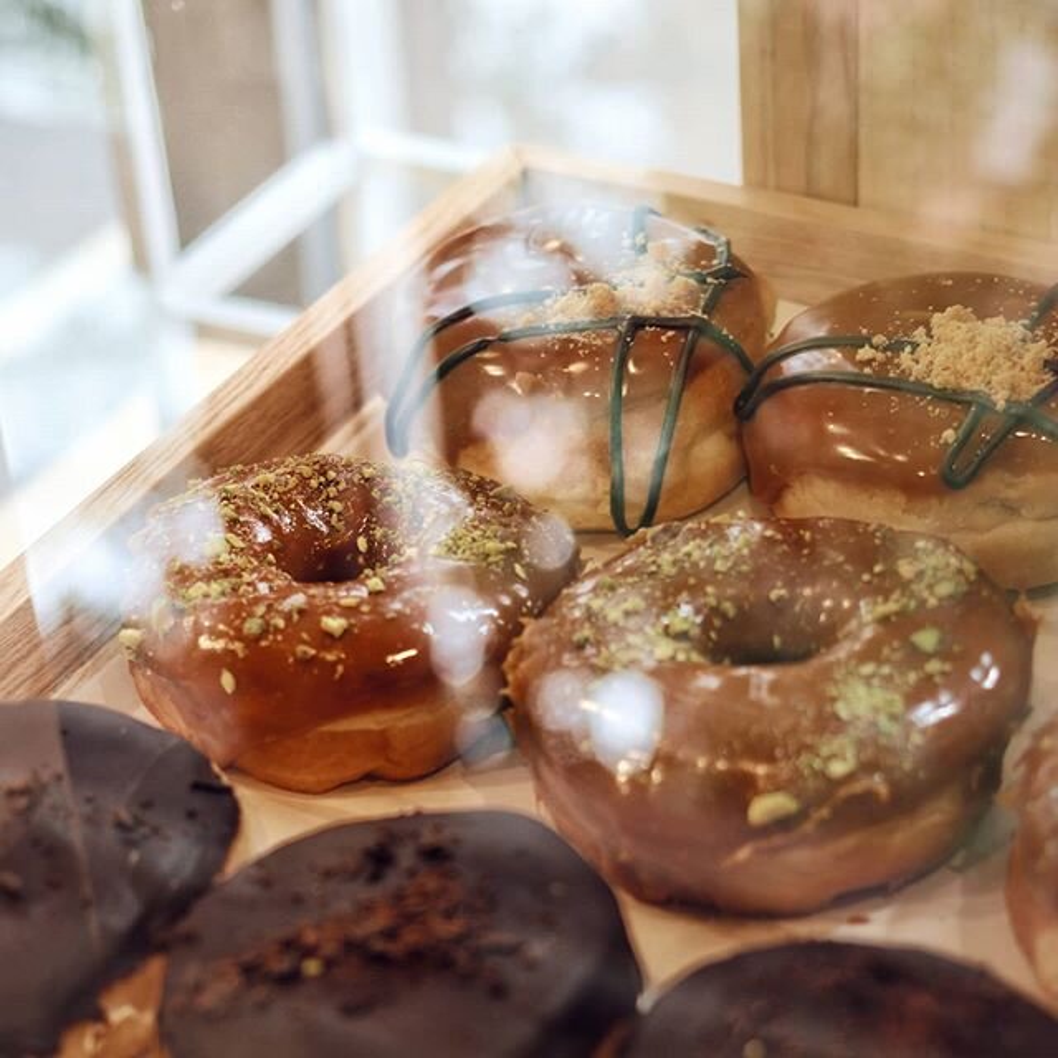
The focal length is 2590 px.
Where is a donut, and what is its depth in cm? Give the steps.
Location: (769, 711)
Endpoints: (521, 741), (1027, 681)
Apparent size = √((1027 - 521)² + (741 - 681)²) = 510 px
Actual size ≈ 9.3 cm
Depth = focal length × actual size / apparent size = 2590 × 9.3 / 510 = 47.2 cm
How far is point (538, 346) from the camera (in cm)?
57.4
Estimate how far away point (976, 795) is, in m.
0.472
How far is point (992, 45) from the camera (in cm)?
57.7
